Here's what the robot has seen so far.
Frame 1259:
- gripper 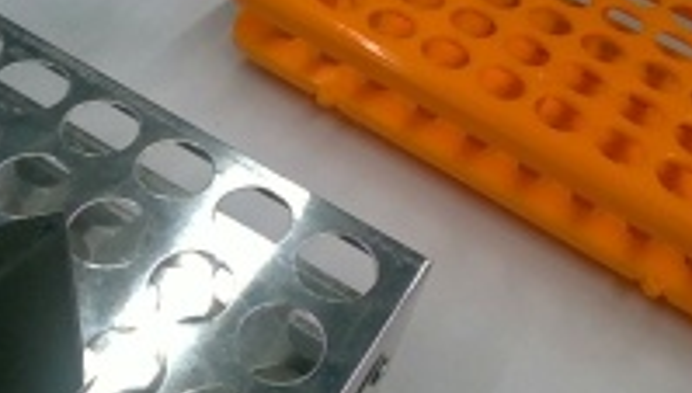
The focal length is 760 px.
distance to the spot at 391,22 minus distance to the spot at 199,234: 101 millimeters
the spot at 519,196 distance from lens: 265 millimeters
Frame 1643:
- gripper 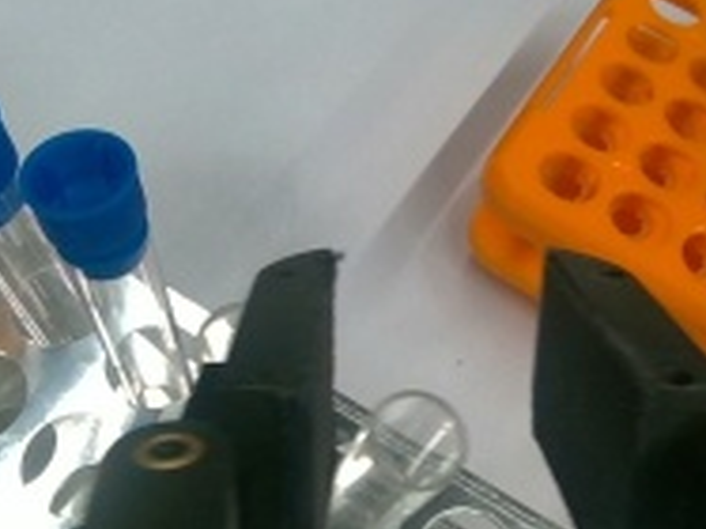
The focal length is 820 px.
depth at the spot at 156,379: 156 millimeters
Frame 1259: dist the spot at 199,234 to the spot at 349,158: 125 millimeters
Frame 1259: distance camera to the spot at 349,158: 294 millimeters
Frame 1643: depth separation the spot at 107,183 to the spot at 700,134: 136 millimeters
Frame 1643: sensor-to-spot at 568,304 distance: 93 millimeters
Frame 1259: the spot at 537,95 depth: 258 millimeters
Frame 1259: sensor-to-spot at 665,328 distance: 264 millimeters
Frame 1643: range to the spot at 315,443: 80 millimeters
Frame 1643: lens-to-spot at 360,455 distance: 156 millimeters
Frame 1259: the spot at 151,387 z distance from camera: 152 millimeters
